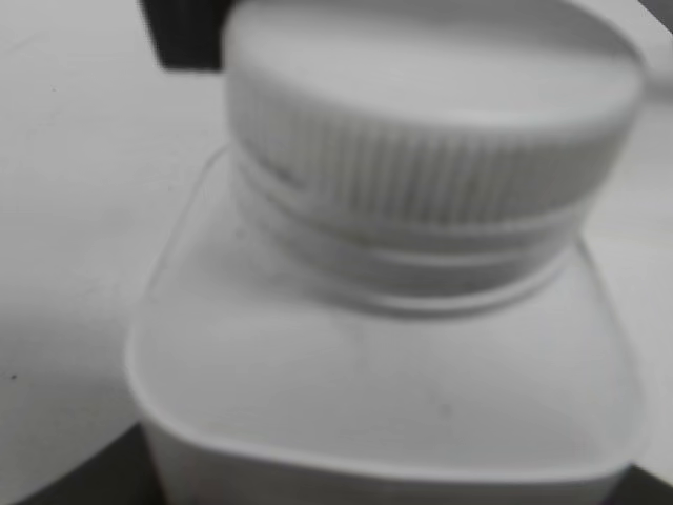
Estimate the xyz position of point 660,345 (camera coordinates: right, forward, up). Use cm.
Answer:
(10.7, 17.2, -3.6)

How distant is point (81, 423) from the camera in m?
0.14

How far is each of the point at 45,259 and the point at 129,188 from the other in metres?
0.04

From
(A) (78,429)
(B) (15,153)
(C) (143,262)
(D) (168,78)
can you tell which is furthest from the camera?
(D) (168,78)

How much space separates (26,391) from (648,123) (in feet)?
0.98

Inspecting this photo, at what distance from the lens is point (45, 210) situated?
0.663 ft

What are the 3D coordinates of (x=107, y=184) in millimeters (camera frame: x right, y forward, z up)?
(-94, 215, 21)

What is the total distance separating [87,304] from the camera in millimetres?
172

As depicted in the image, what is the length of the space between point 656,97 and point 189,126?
0.836 ft

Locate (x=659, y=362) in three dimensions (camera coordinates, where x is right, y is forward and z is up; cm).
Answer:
(10.4, 16.7, -4.1)

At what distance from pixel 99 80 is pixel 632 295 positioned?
266mm

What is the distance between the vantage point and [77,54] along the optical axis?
0.956ft

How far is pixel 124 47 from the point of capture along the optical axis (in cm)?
30.0

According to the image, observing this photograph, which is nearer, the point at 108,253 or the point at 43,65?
the point at 108,253

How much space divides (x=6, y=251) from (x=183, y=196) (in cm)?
6.5

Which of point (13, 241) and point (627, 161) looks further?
point (627, 161)

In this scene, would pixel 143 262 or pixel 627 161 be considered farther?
pixel 627 161

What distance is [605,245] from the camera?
0.20m

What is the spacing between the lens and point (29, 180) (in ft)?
0.70

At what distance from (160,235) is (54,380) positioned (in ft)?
0.21

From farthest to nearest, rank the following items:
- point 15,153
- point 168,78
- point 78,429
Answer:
1. point 168,78
2. point 15,153
3. point 78,429

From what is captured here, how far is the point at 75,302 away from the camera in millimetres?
172

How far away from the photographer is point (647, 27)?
365mm
